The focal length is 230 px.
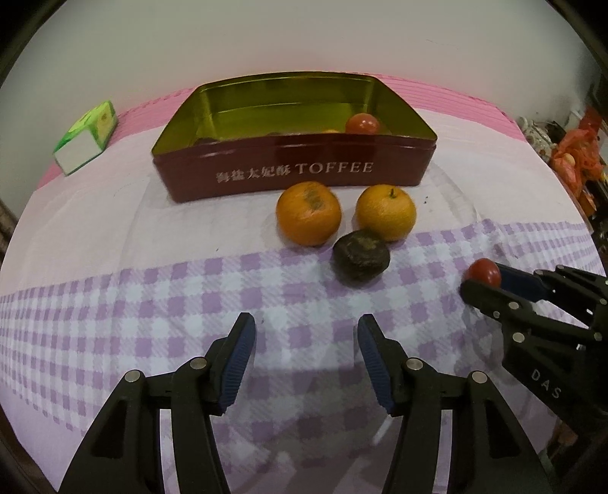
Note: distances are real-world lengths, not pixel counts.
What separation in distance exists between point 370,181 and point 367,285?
0.09 meters

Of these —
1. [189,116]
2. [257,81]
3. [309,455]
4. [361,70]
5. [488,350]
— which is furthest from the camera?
[361,70]

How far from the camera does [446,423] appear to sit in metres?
0.10

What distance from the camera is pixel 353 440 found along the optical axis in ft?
0.32

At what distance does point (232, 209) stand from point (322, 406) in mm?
151

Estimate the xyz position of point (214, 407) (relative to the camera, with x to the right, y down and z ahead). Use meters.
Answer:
(-0.031, 0.051, 0.063)

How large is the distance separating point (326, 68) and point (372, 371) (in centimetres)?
50.8

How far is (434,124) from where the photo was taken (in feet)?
0.89

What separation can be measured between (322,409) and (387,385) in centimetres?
5.6

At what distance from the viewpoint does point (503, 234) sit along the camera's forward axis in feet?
0.54

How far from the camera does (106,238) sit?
16.0 centimetres

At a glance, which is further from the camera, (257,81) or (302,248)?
(257,81)

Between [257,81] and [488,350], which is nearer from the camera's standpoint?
[488,350]

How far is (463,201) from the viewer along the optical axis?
0.18m

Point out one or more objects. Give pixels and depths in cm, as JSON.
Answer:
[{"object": "dark wrinkled fruit", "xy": [361, 255], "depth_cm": 12.8}, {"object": "maroon TOFFEE tin", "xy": [293, 175], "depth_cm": 17.4}, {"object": "lilac checked cloth", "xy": [152, 304], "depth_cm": 13.3}]

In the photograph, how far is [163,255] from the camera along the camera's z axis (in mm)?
153

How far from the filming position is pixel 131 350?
0.380 ft

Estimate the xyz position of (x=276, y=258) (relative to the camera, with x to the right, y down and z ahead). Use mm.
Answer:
(-19, 1, 153)
